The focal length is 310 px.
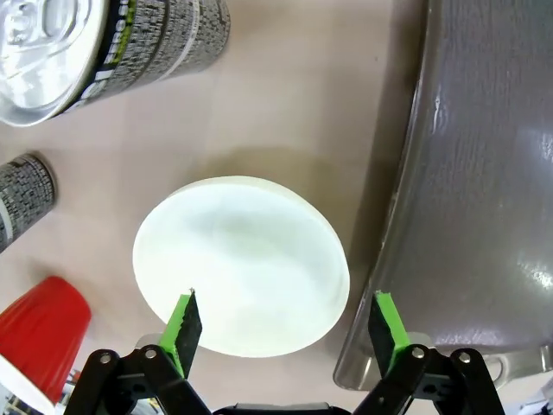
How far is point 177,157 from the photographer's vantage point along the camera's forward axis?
176mm

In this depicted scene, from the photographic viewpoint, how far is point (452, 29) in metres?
0.123

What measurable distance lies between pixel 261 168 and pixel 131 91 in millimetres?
89

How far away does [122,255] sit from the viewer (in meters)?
0.216

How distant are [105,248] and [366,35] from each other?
0.743 ft

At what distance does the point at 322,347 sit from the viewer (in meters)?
0.241

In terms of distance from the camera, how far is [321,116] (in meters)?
0.157

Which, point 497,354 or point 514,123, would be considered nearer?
point 514,123

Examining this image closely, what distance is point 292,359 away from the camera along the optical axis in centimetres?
25.1

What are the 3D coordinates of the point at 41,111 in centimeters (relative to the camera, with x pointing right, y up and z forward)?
(-5.3, 2.3, 5.3)

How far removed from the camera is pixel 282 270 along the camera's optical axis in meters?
0.146

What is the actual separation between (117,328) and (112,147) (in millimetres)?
185

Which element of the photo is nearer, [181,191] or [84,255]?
[181,191]

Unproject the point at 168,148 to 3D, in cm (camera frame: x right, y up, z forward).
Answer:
(-6.3, 3.8, 17.3)

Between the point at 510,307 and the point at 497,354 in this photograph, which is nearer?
the point at 510,307

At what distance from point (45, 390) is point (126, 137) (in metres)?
0.197

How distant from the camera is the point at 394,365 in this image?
91 millimetres
